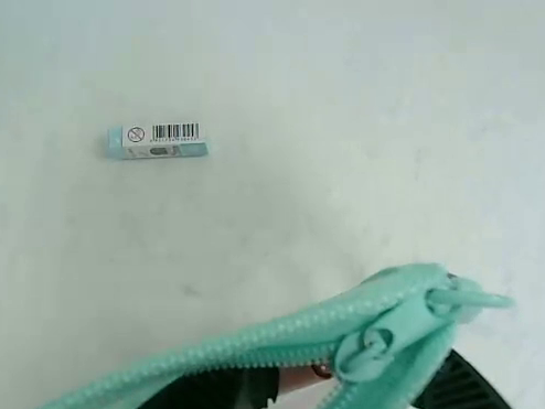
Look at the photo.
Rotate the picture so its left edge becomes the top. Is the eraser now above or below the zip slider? Above.
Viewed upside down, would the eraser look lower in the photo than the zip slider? Yes.
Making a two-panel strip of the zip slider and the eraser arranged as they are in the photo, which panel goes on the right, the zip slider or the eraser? The zip slider.
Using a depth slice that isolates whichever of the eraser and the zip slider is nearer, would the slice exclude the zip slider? No.
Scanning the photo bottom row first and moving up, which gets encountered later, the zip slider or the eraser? The eraser.
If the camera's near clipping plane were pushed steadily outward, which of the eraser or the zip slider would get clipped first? The zip slider.
